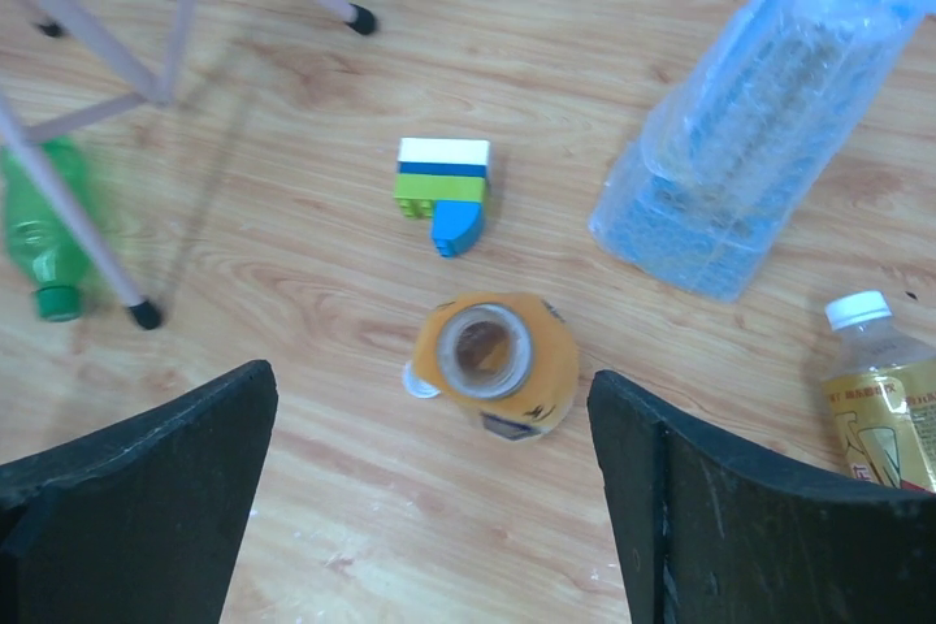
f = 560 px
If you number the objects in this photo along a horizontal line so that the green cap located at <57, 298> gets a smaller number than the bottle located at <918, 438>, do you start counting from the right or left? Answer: left
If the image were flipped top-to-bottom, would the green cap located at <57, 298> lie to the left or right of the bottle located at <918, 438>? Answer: left
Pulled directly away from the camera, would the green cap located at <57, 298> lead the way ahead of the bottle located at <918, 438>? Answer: yes
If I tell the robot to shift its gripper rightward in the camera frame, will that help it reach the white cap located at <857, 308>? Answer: yes
